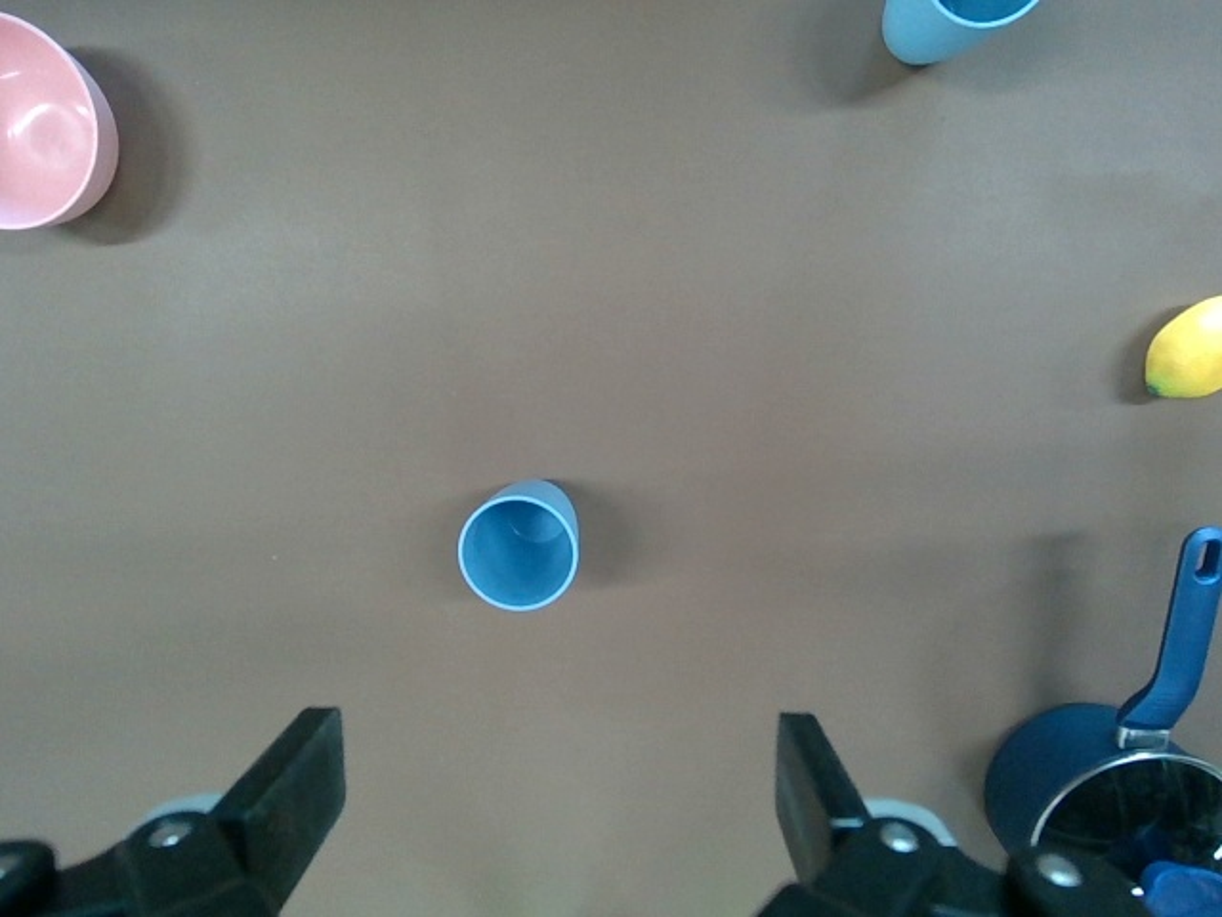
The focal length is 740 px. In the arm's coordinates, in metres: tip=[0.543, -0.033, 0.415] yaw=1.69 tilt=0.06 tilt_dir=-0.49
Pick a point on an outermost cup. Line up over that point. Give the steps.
Outermost cup: at (520, 553)
Spot straight below the gripper: (614, 450)
Offset right in the image ≈ -0.073 m
Offset up in the image ≈ -0.076 m
Image right, in the arm's axes = (cos(yaw), sin(yaw)) = (cos(1.69), sin(1.69)) = (-0.119, 0.993)
Image up, in the arm's axes = (-sin(yaw), cos(yaw)) = (-0.993, -0.119)
Move = offset right * image right + offset up * image up = -0.073 * (-0.119, 0.993) + (-0.076) * (-0.993, -0.119) = (0.084, -0.063) m
New position = tip + move = (0.543, -0.033) + (0.084, -0.063) = (0.627, -0.096) m
Distance to move = sqrt(0.084^2 + (-0.063)^2) = 0.105 m
Lined up before the move (within 0.02 m)? 0.105 >= 0.02, so no
